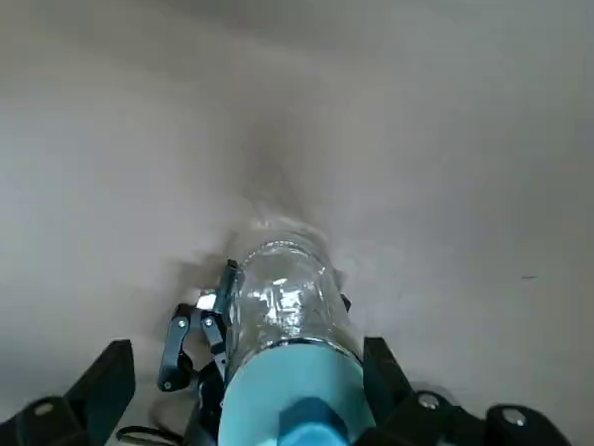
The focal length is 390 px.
What's the approach-axis offset to the jar seen at (281, 300) from the fingertips in cm?

~4.4 cm

What does the arm have to do, in the gripper's frame, to bring its fingertips to the lid seen at (291, 397) in cm?

right 1.5 cm, then down 1.0 cm, then back 2.0 cm

Need the left-right offset of the jar seen at (281, 300) wrt the fingertips. (in cm)

right 1.3 cm

